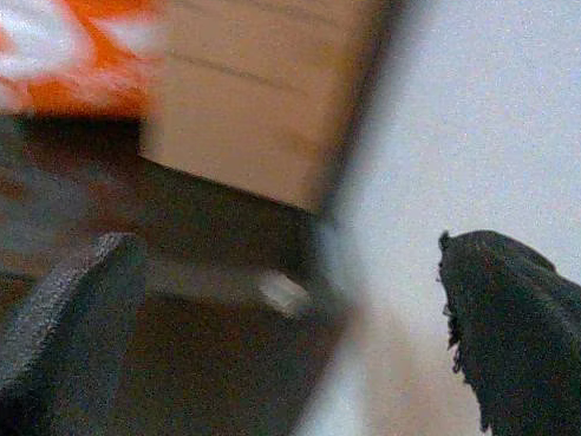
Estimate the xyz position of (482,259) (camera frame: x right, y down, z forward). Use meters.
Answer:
(0.035, 0.008, 0.091)

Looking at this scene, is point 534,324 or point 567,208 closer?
point 534,324

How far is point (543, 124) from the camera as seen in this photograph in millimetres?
249

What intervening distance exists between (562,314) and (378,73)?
0.393 m

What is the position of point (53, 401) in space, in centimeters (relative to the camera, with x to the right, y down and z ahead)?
(-3.1, 2.4, 6.2)

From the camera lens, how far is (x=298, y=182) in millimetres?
457

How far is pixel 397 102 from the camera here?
1.376 feet

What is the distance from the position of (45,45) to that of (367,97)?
304 mm

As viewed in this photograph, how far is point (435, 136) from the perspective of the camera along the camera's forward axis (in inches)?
14.00

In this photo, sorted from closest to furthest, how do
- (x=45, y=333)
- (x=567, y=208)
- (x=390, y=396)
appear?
(x=45, y=333) < (x=567, y=208) < (x=390, y=396)

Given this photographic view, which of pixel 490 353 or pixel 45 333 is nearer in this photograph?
pixel 45 333

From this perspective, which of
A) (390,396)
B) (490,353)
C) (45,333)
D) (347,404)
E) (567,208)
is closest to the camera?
(45,333)

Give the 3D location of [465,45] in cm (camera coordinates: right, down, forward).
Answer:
(11.8, -11.7, 32.8)

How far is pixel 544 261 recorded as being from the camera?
8.7 centimetres

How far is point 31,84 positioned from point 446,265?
466 millimetres

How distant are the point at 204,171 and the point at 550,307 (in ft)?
1.352

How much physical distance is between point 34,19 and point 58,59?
39mm

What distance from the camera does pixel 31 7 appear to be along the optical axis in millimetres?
403

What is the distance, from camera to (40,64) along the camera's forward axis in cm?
43.4

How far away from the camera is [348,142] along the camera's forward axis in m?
0.461

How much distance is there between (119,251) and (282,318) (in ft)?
1.015

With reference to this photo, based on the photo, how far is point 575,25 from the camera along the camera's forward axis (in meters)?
0.235

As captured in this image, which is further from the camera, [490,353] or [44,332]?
[490,353]
